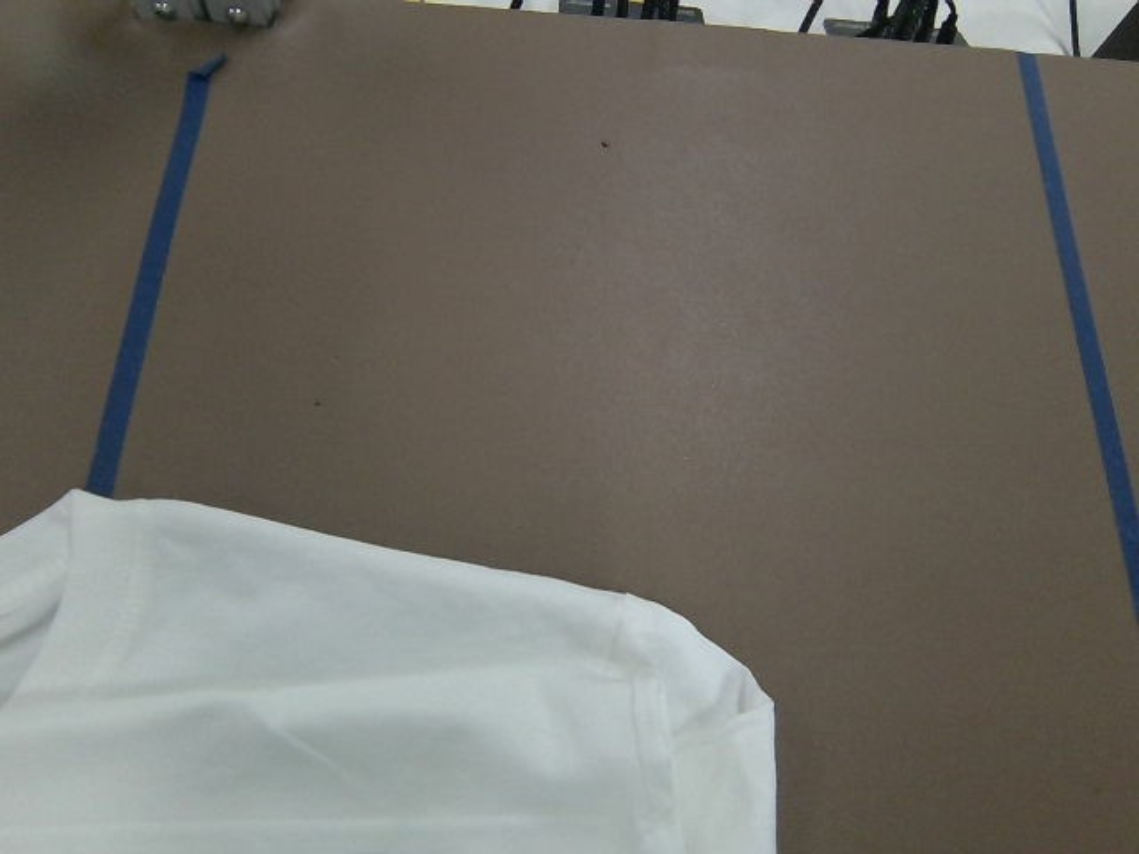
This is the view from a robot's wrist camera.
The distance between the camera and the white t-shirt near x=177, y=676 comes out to 279 mm.
